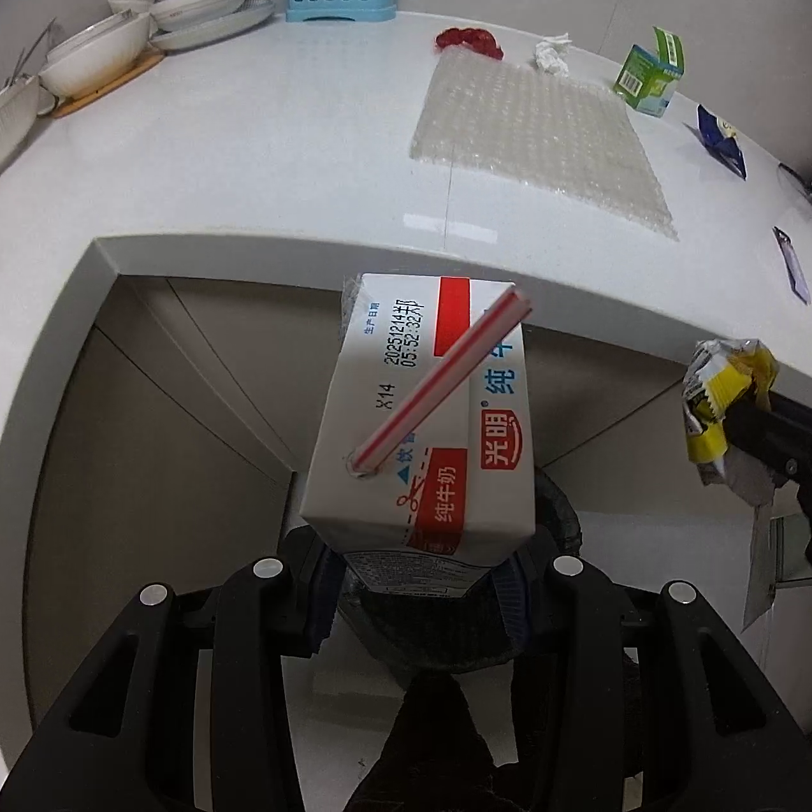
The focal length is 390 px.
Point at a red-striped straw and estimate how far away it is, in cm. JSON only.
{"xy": [438, 381], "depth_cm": 6.6}
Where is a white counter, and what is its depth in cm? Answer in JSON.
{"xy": [291, 174], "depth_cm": 18.1}
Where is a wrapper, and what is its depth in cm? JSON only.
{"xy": [716, 398], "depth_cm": 10.9}
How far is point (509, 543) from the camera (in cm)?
6.8
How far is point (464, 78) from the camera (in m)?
0.253
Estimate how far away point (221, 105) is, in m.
0.216
